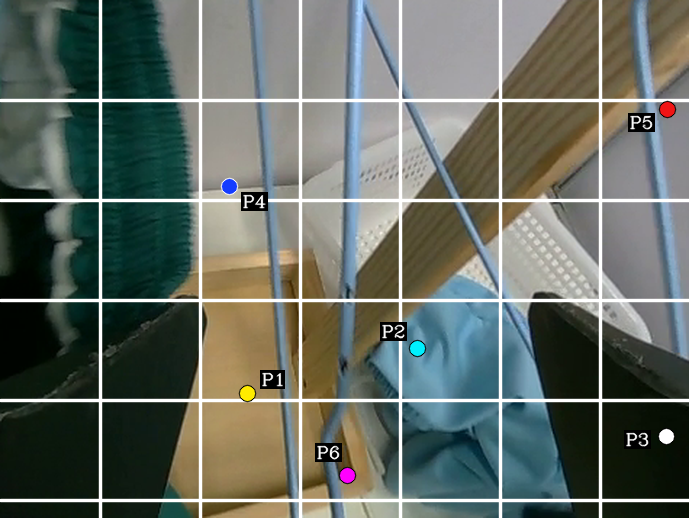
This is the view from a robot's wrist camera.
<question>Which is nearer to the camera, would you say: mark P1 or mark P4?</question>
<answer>mark P1</answer>
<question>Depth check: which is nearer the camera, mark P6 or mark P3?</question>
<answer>mark P3</answer>
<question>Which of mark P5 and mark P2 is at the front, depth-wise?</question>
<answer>mark P2</answer>
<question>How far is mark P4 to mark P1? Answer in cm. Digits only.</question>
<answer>23.8</answer>
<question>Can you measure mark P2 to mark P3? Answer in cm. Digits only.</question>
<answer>33.3</answer>
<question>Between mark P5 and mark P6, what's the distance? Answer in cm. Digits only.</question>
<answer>58.1</answer>
